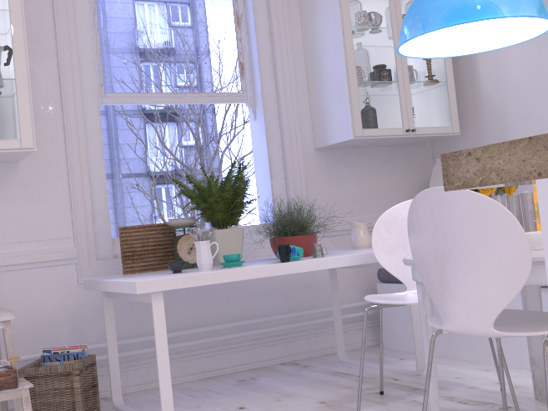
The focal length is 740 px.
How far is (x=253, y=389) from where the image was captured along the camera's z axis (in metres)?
3.62

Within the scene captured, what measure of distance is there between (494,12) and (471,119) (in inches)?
87.1

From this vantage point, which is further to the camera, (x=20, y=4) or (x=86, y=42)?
(x=86, y=42)

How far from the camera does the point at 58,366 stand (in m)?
3.16

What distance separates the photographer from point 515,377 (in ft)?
11.2

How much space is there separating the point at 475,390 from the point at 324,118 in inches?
74.2

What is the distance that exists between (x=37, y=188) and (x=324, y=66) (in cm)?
183

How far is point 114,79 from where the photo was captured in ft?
13.5

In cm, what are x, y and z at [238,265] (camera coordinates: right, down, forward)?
(-16, 27, 331)

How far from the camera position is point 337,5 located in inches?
169

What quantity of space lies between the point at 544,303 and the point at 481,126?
1.54 metres

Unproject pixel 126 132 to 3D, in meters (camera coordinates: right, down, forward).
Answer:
(-1.51, -0.75, 7.47)

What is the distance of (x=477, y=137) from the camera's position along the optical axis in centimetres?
472

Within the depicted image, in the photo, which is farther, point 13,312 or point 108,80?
point 108,80

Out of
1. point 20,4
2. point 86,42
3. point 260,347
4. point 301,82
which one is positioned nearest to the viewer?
point 20,4

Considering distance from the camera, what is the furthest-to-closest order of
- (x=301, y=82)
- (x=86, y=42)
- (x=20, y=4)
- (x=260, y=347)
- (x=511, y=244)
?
(x=301, y=82), (x=260, y=347), (x=86, y=42), (x=20, y=4), (x=511, y=244)

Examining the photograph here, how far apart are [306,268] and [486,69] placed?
2.09 meters

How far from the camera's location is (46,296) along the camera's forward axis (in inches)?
145

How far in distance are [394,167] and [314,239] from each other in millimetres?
1445

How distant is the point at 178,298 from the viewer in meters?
4.04

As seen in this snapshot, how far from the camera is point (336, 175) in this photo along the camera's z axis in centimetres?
465

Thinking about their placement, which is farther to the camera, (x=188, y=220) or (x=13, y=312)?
(x=188, y=220)

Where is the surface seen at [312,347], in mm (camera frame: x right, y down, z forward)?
(225, 842, 4431)
